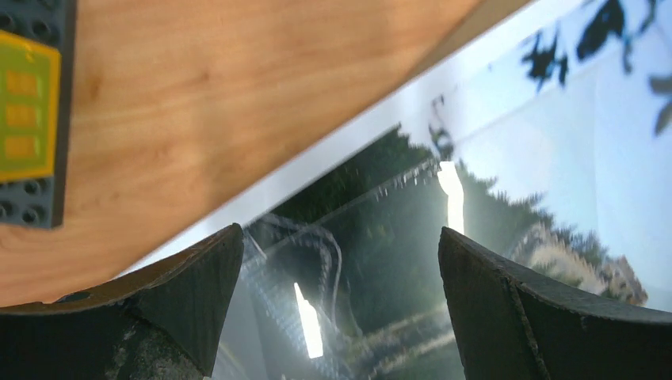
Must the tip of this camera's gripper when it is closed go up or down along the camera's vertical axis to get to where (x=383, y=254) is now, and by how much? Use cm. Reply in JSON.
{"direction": "down", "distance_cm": 2.0}

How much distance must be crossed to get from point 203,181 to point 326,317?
0.11 meters

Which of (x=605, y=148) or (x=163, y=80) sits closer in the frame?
(x=163, y=80)

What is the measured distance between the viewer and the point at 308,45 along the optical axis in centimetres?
19.0

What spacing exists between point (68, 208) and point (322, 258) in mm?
148

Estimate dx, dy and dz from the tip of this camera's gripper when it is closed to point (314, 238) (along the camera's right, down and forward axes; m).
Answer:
(-0.015, 0.010, 0.056)

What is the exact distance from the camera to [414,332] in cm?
22.1

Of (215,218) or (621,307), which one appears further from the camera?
(215,218)

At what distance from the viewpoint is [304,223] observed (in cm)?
20.4

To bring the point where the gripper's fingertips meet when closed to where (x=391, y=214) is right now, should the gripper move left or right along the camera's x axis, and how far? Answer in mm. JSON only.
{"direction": "right", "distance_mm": 31}

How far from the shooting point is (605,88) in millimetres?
206

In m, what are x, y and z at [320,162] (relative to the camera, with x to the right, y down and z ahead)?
(-0.013, -0.018, 0.199)

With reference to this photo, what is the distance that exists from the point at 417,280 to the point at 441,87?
0.12 m

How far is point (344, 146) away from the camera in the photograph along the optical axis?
199 mm

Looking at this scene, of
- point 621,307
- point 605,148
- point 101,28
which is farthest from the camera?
point 605,148

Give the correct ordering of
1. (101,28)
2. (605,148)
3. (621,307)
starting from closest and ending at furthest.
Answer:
(621,307) → (101,28) → (605,148)

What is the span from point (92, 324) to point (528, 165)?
0.729 feet

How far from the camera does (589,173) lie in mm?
214

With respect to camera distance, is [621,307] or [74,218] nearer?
[621,307]

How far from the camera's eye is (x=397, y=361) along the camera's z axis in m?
0.22

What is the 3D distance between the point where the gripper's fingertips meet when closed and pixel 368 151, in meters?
0.07

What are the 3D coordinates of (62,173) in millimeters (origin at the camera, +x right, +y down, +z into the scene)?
(-154, -11, 187)

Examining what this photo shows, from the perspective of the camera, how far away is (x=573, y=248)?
0.22 meters

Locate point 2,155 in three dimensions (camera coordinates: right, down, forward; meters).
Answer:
(-0.150, -0.017, 0.150)

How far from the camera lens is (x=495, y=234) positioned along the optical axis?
8.45 inches

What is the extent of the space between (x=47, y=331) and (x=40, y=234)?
195mm

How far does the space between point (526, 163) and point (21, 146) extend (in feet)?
0.88
